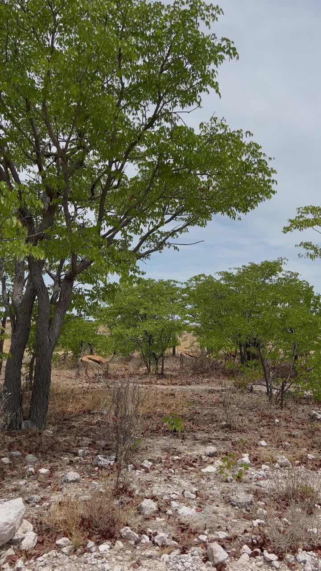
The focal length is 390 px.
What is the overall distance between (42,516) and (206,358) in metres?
21.8

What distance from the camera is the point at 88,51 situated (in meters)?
7.64

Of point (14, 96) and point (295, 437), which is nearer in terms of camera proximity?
point (14, 96)

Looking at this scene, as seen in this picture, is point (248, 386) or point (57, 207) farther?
point (248, 386)

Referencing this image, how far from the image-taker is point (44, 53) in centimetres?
776

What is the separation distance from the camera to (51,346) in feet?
32.4

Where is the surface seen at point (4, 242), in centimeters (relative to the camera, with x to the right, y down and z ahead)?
(-231, -63, 572)

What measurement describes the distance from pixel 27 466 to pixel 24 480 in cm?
68

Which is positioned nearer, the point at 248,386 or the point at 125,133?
the point at 125,133

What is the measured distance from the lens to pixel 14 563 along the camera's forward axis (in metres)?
4.15

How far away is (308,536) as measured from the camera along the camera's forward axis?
15.0 ft

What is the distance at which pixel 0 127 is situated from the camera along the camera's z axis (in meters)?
9.60

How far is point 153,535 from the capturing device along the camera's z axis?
4.71m

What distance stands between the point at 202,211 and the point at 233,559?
28.1 ft

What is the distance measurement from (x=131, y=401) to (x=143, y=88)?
6948 millimetres

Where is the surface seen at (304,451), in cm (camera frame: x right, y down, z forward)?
(310, 359, 837)

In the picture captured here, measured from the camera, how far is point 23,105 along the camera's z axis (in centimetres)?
914

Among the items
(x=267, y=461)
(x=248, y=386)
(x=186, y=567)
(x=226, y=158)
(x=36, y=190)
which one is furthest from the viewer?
(x=248, y=386)

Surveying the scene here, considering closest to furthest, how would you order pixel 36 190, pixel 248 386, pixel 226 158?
1. pixel 226 158
2. pixel 36 190
3. pixel 248 386

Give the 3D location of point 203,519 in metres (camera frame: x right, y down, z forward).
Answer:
(0.58, 3.14, 5.21)

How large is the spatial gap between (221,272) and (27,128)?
1693 cm

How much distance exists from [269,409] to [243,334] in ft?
8.54

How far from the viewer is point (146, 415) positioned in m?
11.6
